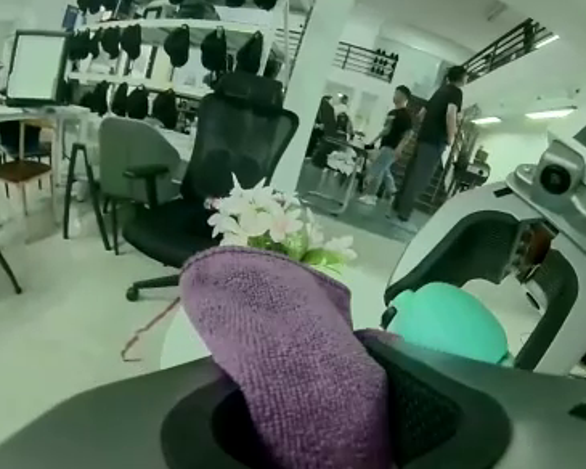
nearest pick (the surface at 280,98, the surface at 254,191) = surface at 254,191
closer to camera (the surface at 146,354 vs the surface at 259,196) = surface at 259,196
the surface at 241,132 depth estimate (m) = 1.162
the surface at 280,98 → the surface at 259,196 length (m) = 0.968
